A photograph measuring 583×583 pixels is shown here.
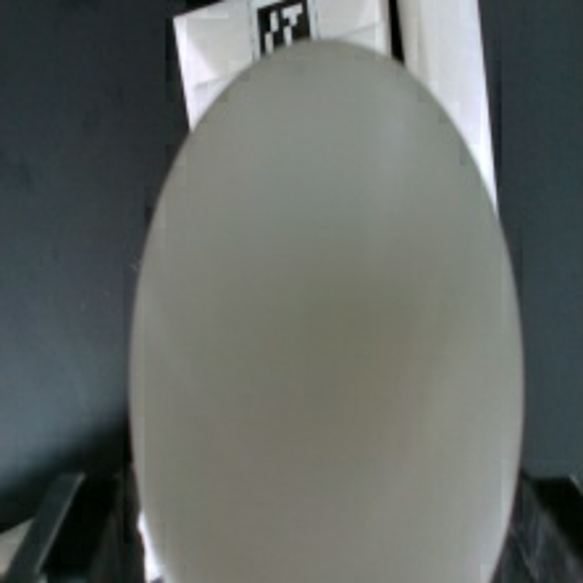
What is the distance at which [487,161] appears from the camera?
0.158 m

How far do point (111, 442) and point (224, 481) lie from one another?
0.170 meters

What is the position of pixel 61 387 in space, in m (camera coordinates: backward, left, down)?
(-0.206, 0.113, 0.026)

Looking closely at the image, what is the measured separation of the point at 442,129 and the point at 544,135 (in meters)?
0.156

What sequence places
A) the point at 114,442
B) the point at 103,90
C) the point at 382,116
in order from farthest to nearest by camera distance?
the point at 114,442
the point at 103,90
the point at 382,116

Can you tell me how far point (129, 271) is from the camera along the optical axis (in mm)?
195

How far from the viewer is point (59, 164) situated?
0.609 feet

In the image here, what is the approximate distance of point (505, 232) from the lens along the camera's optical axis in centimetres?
19.6

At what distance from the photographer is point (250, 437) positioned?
0.211ft

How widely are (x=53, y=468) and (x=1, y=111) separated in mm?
101

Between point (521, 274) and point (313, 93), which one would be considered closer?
point (313, 93)

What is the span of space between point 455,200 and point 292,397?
3.1 centimetres

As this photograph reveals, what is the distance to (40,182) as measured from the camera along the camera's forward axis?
0.187m

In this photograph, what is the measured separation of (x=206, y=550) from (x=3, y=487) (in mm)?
206

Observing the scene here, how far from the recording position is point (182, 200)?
64 millimetres

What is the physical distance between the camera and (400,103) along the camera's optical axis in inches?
2.50

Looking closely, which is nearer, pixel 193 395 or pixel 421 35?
pixel 193 395

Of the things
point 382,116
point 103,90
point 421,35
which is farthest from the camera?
point 103,90

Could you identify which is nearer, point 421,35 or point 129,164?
point 421,35

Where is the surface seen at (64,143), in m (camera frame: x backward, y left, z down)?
(-0.184, 0.100, -0.037)

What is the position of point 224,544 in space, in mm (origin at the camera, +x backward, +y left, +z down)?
(-64, 10, 22)

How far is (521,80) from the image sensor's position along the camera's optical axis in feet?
0.599

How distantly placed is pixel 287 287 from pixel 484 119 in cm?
12.1
